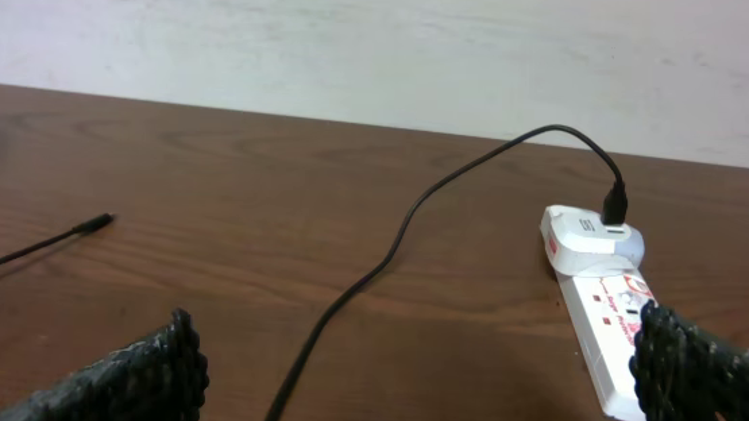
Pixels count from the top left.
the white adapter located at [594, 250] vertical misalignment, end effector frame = down 9.8 cm
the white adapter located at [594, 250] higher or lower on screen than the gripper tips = higher
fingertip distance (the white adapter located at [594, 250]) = 26.7 cm
